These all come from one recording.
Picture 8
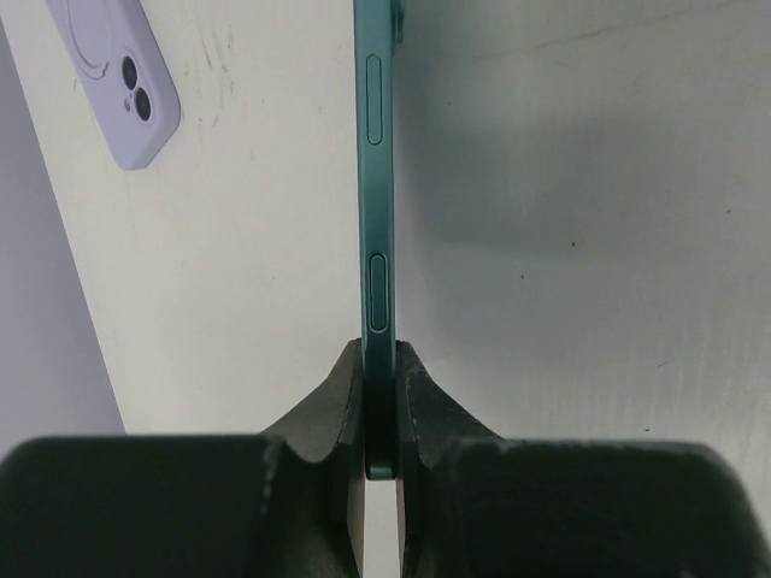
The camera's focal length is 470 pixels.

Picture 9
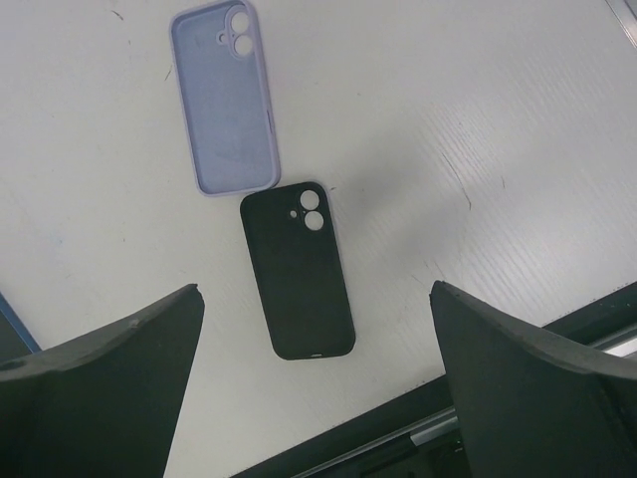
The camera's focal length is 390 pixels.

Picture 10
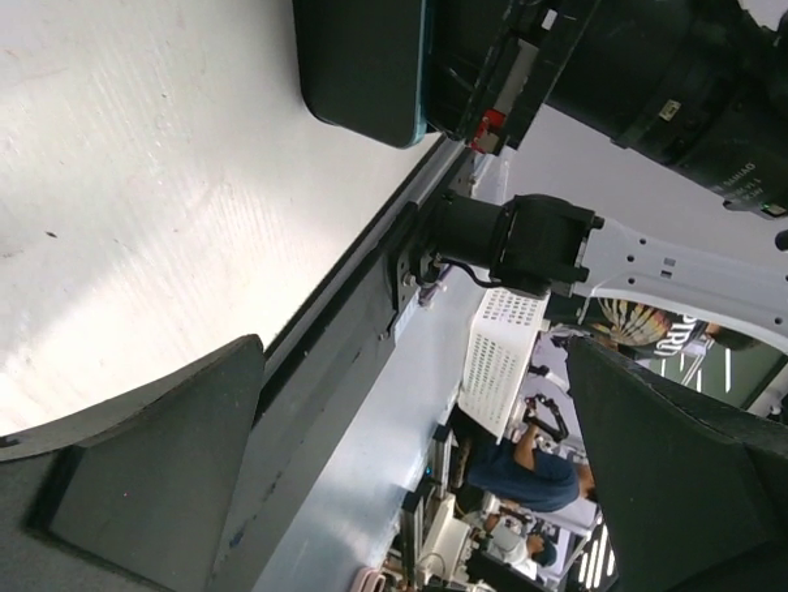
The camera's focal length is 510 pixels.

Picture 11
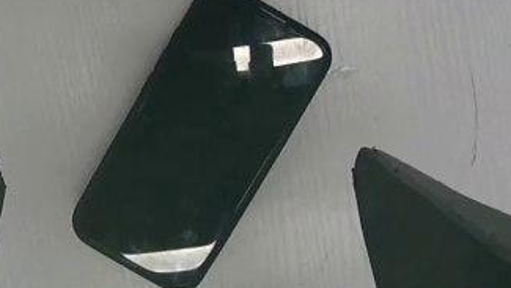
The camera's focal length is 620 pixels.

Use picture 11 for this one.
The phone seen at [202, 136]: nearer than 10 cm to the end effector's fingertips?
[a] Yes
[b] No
[b] No
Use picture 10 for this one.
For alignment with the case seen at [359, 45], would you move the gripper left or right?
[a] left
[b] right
[a] left
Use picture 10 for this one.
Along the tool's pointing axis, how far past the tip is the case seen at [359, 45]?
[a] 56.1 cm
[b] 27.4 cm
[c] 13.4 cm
[c] 13.4 cm
